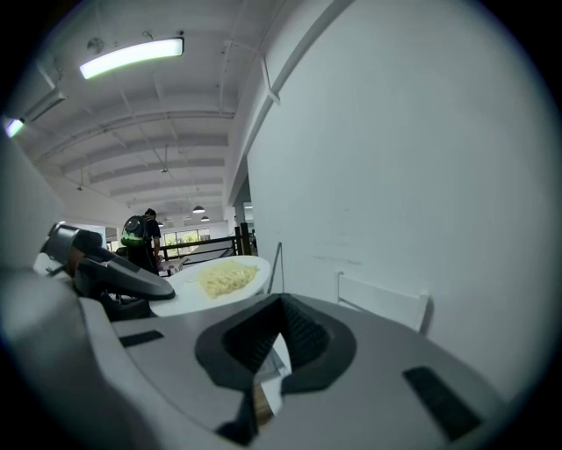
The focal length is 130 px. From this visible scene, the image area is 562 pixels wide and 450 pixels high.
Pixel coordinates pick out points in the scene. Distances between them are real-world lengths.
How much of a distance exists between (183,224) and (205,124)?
169.83 inches

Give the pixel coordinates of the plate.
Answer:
(190,299)

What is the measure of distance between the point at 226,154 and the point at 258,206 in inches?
118.33

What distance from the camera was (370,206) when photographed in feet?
1.268

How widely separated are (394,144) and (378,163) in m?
0.078

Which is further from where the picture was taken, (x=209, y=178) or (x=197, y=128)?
(x=209, y=178)

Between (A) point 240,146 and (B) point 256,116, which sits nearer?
(B) point 256,116

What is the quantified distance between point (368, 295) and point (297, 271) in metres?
0.505

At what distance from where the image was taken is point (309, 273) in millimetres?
718

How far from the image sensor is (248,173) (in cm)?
224.4

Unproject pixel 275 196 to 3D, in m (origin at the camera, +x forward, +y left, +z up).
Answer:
(1.006, 0.058, 0.230)

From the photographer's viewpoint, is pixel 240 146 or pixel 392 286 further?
pixel 240 146

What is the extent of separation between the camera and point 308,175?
2.088ft

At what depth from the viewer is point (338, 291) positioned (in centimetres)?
49.5

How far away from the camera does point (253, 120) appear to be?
3.691 feet

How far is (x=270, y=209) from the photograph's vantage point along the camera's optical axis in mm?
1111

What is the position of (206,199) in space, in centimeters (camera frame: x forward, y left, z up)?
(505.5, 317.9, 110.1)

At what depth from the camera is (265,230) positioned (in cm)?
127.7
